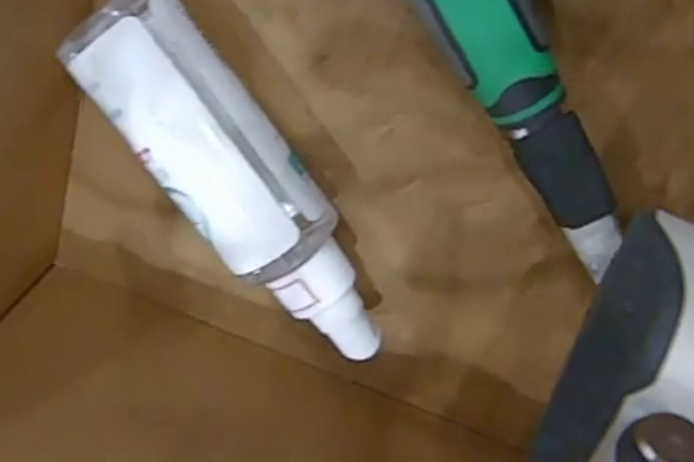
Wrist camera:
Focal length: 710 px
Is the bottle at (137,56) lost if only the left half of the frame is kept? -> no
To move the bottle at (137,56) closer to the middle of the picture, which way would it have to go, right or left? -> right
